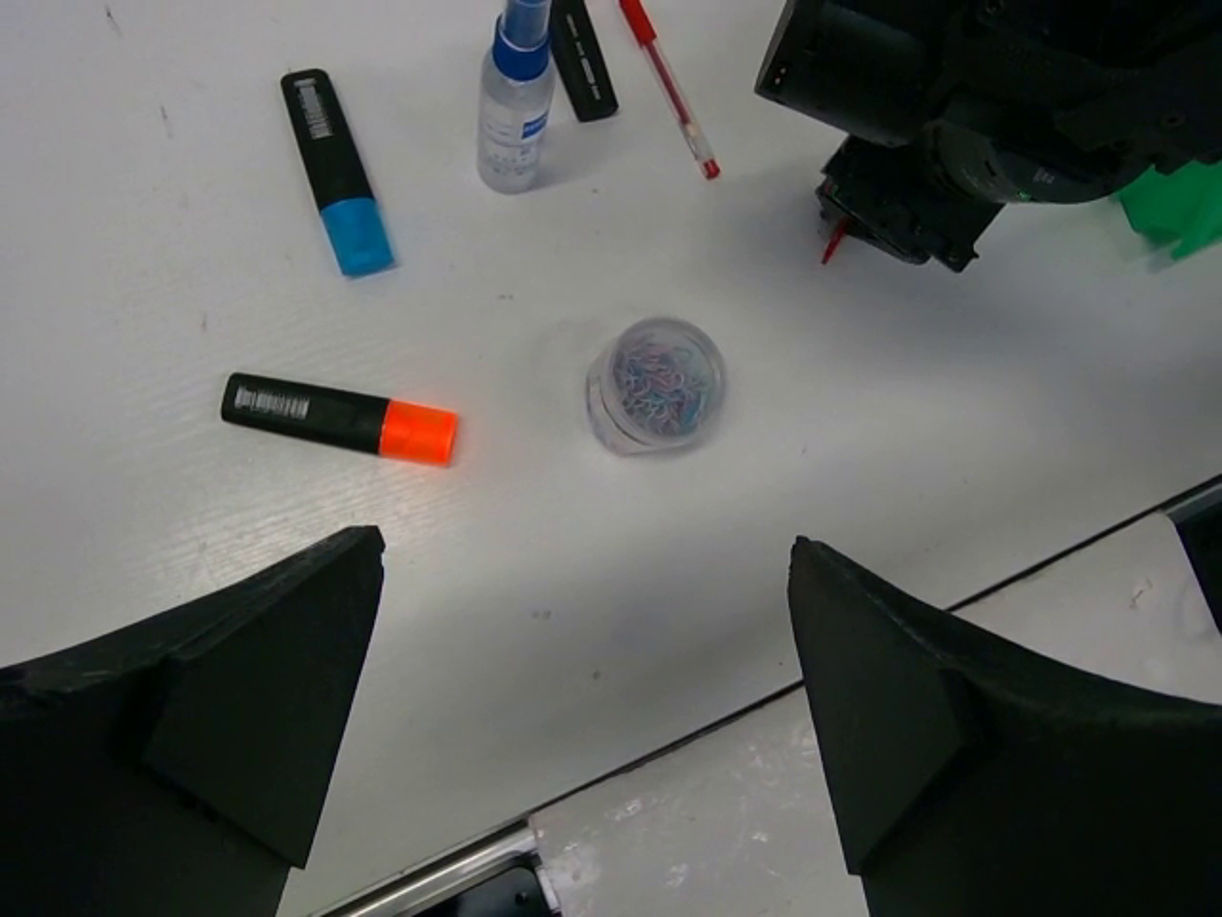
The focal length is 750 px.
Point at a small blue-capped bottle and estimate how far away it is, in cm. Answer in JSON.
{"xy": [514, 106], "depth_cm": 31.4}
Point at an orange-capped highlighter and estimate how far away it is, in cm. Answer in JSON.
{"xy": [340, 415], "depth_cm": 34.4}
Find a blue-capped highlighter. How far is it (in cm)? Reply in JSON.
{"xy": [338, 174], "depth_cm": 35.7}
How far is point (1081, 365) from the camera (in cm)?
44.8
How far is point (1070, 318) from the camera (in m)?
0.45
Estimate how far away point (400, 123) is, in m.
0.38
